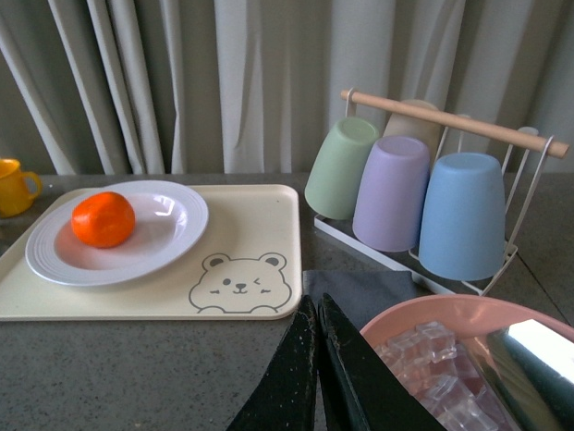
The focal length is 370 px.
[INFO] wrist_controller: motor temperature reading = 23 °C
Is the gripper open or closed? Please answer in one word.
Closed
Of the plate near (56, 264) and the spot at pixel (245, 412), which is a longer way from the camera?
plate near (56, 264)
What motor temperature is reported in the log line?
The reported motor temperature is 23 °C.
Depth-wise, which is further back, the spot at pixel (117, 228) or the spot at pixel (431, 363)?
spot at pixel (117, 228)
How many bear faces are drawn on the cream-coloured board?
One bear face
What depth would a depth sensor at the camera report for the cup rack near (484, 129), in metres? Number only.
0.363
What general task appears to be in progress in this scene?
Handling kitchen items
